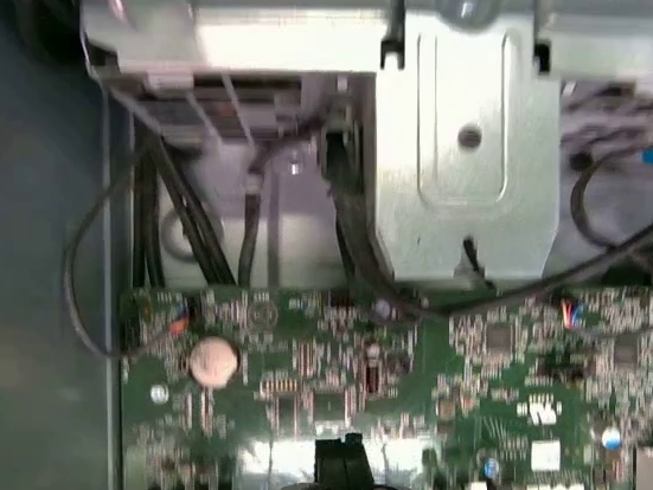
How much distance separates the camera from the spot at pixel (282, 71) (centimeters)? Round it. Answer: About 12 centimeters.
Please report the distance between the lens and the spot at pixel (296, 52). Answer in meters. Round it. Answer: Close to 0.12 meters.
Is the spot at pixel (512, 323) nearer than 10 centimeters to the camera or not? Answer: no
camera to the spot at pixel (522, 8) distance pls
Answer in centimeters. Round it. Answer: 12 centimeters or so.
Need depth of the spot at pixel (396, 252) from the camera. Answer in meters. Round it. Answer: 0.12 meters, roughly.
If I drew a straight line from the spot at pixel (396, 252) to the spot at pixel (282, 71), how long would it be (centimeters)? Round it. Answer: Straight line: 6 centimeters.
